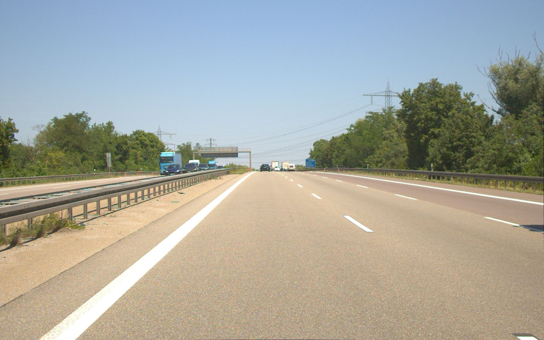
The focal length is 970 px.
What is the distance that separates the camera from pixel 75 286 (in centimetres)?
1137

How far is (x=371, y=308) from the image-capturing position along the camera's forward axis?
393 inches

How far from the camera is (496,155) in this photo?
67597 millimetres

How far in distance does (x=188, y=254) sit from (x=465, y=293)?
17.8 feet

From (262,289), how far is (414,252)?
520 centimetres

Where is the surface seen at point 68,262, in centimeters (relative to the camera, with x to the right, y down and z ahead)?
(-295, 139, 1419)

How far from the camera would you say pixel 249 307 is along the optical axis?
9932 millimetres

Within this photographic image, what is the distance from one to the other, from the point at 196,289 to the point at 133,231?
863 cm

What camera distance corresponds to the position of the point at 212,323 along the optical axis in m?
8.91

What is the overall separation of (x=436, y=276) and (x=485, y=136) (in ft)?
225

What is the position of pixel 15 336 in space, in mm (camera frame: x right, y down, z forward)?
(-2168, 1433, 8264)

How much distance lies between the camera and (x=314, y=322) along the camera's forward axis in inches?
356

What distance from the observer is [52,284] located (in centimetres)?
1155

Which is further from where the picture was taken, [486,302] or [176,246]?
[176,246]

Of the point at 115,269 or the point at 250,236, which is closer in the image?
the point at 115,269

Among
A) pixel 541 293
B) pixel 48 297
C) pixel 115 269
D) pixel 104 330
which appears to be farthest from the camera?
pixel 115 269

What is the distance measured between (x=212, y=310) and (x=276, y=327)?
1135 mm

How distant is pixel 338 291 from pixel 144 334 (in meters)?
3.24

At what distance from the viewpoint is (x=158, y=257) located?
14619mm

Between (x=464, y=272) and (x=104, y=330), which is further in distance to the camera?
(x=464, y=272)

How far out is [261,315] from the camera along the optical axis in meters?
9.40

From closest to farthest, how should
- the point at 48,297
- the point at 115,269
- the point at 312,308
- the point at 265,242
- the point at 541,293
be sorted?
the point at 312,308 < the point at 48,297 < the point at 541,293 < the point at 115,269 < the point at 265,242

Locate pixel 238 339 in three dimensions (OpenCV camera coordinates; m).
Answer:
(-0.27, 1.44, 8.19)
